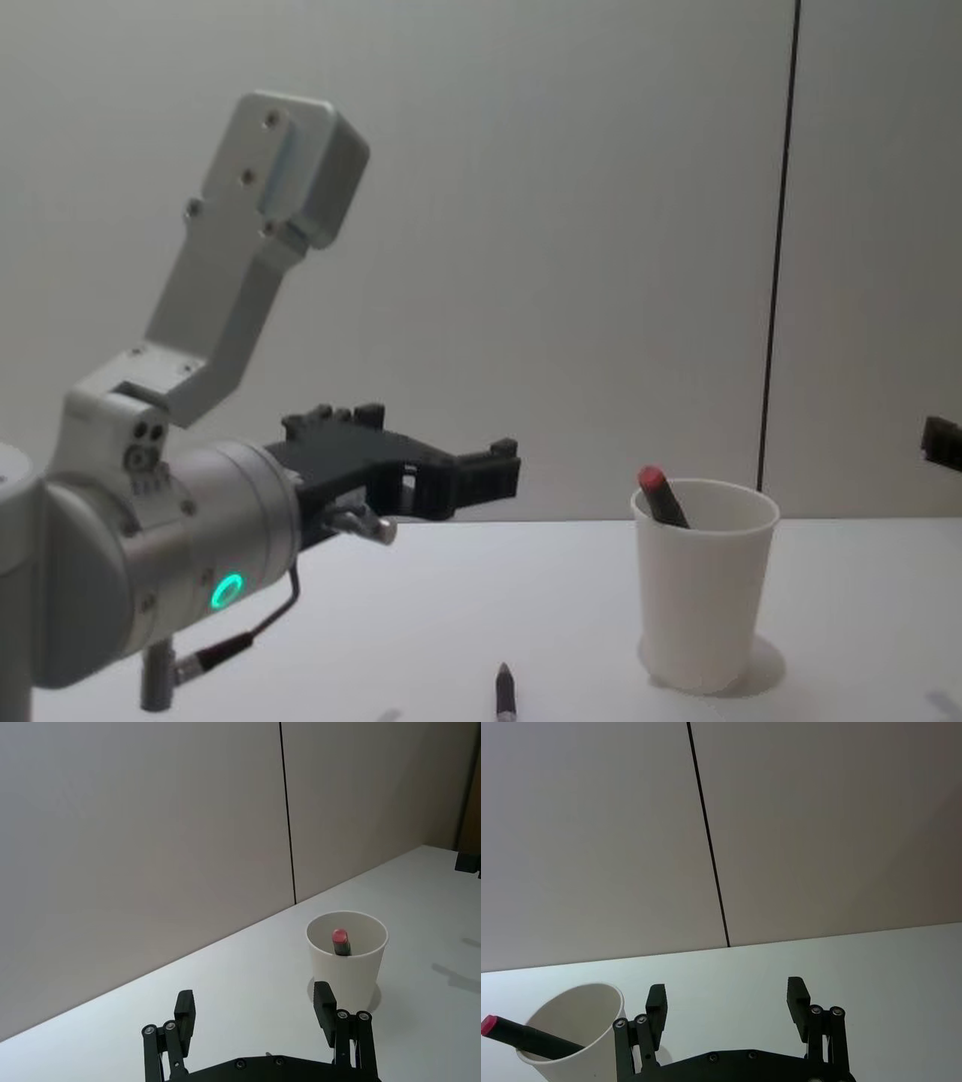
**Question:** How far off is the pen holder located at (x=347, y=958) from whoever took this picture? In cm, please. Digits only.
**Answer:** 29.0

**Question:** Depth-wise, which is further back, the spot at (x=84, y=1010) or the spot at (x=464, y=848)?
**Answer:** spot at (x=464, y=848)

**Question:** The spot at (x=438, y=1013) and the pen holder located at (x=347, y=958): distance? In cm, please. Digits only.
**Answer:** 15.1

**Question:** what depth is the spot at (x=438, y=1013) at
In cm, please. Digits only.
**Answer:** 33.8

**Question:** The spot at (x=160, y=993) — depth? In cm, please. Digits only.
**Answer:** 43.3

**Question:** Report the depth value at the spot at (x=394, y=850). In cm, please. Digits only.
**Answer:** 70.6

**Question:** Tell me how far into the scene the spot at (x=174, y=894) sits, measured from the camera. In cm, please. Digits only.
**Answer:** 46.4

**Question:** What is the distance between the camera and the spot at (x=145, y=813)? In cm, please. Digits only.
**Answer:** 40.3

